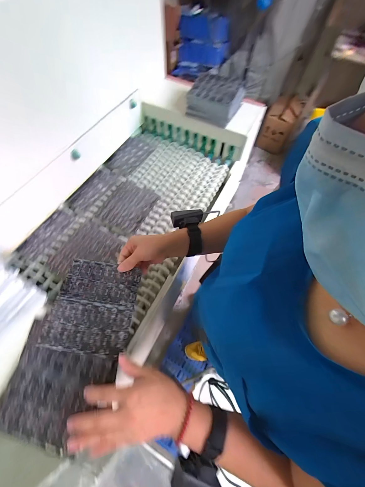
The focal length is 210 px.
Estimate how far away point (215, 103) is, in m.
0.703
